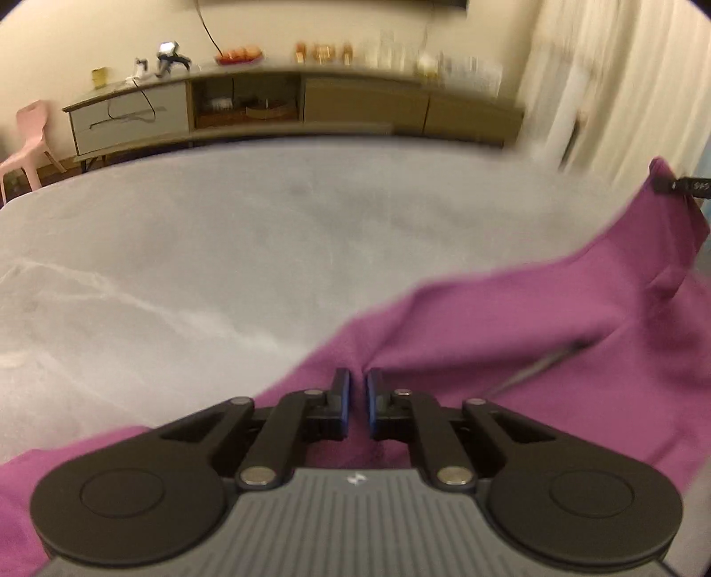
Operator: How far off is the surface at (134, 174) from whoever took this picture?
[A] 36.1 centimetres
[B] 7.9 centimetres
[C] 16.9 centimetres
Robot: [A] 36.1 centimetres
Operator: What is the depth value of the surface at (138, 71)?
[A] 51.5 centimetres
[B] 99.1 centimetres
[C] 190.7 centimetres
Robot: [B] 99.1 centimetres
Operator: What is the distance between the camera and the surface at (325, 266)?
[A] 15.4 centimetres
[B] 27.8 centimetres
Robot: [B] 27.8 centimetres
Operator: Depth comparison between the surface at (206, 73) and the surface at (361, 175): which is farther?
[A] the surface at (361, 175)
[B] the surface at (206, 73)
Robot: [B] the surface at (206, 73)
Operator: How long would a straight line from the surface at (193, 65) to the surface at (325, 266) be?
[A] 155.7 centimetres
[B] 78.6 centimetres
Robot: [A] 155.7 centimetres
Operator: Guess how far the surface at (628, 185) is from the lens.
[A] 123.4 centimetres
[B] 253.0 centimetres
Robot: [A] 123.4 centimetres
Operator: What's the camera depth reading for the surface at (193, 65)?
[A] 112.0 centimetres
[B] 236.9 centimetres
Robot: [A] 112.0 centimetres
